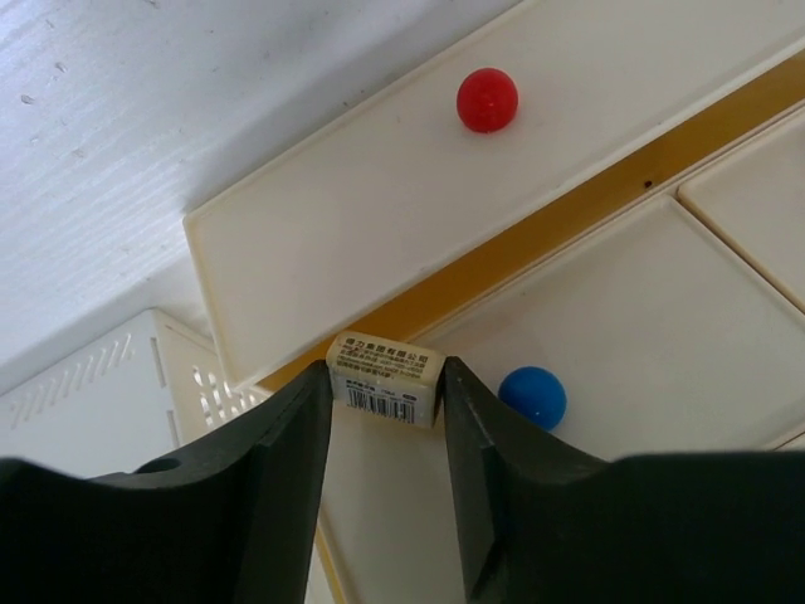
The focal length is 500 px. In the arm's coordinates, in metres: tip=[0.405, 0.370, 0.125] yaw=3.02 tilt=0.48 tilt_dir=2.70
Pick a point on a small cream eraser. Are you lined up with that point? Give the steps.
Small cream eraser: pixel (384, 379)
Where the gripper would land: (387, 369)
Error right in the image ≈ -0.004 m
Error up in the image ≈ 0.014 m, ignoring height (the point only appears below the landing spot because of the viewpoint)
Image right, in the arm's axes = (cos(yaw), sin(yaw)) = (cos(3.02), sin(3.02)) = (-0.993, 0.121)
Image up, in the arm's axes = (-sin(yaw), cos(yaw)) = (-0.121, -0.993)
Move = error right · image right + error up · image up = -0.004 · (-0.993, 0.121) + 0.014 · (-0.121, -0.993) = (0.002, -0.014) m
Goal = tip + move = (0.405, 0.370) + (0.002, -0.014) = (0.407, 0.356) m
Length of the move = √(0.002² + (-0.014)²) = 0.014 m
Lined up (within 0.02 m)? 0.014 < 0.02, so yes
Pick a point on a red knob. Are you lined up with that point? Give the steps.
Red knob: pixel (487, 100)
Where the gripper would land: (387, 369)
Error right in the image ≈ 0.059 m
Error up in the image ≈ 0.042 m
Image right, in the arm's axes = (cos(yaw), sin(yaw)) = (cos(3.02), sin(3.02)) = (-0.993, 0.121)
Image up, in the arm's axes = (-sin(yaw), cos(yaw)) = (-0.121, -0.993)
Move = error right · image right + error up · image up = 0.059 · (-0.993, 0.121) + 0.042 · (-0.121, -0.993) = (-0.064, -0.035) m
Goal = tip + move = (0.405, 0.370) + (-0.064, -0.035) = (0.341, 0.335) m
Length of the move = √((-0.064)² + (-0.035)²) = 0.073 m
Lined up (within 0.02 m)? 0.073 ≥ 0.02, so no
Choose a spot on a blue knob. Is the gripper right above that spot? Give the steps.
Blue knob: pixel (531, 397)
Where the gripper would land: (387, 369)
Error right in the image ≈ 0.032 m
Error up in the image ≈ 0.005 m, ignoring height (the point only appears below the landing spot because of the viewpoint)
Image right, in the arm's axes = (cos(yaw), sin(yaw)) = (cos(3.02), sin(3.02)) = (-0.993, 0.121)
Image up, in the arm's axes = (-sin(yaw), cos(yaw)) = (-0.121, -0.993)
Move = error right · image right + error up · image up = 0.032 · (-0.993, 0.121) + 0.005 · (-0.121, -0.993) = (-0.032, -0.001) m
Goal = tip + move = (0.405, 0.370) + (-0.032, -0.001) = (0.373, 0.369) m
Length of the move = √((-0.032)² + (-0.001)²) = 0.032 m
Lined up (within 0.02 m)? 0.032 ≥ 0.02, so no
